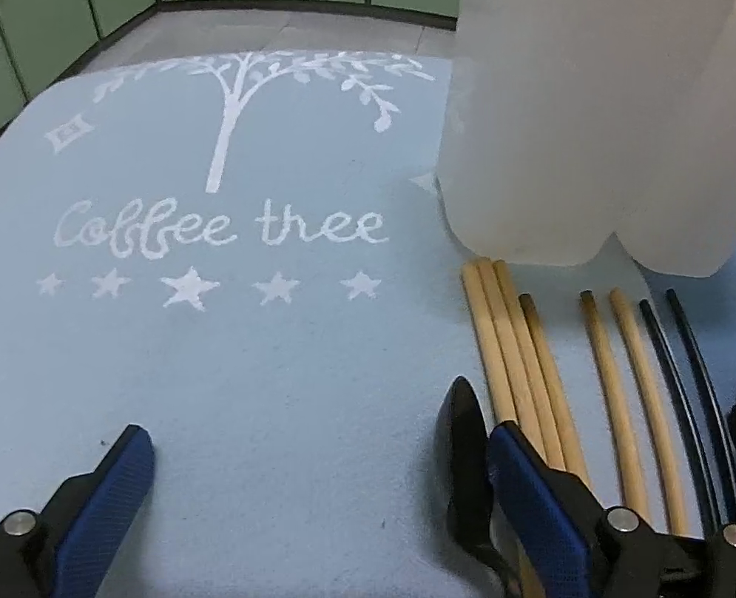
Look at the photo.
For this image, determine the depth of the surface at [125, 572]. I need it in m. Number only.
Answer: 0.088
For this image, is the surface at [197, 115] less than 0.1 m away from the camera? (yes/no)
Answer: No
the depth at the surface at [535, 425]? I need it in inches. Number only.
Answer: 4.7
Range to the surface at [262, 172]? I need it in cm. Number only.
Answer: 17.1
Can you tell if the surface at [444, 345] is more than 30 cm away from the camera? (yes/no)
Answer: No
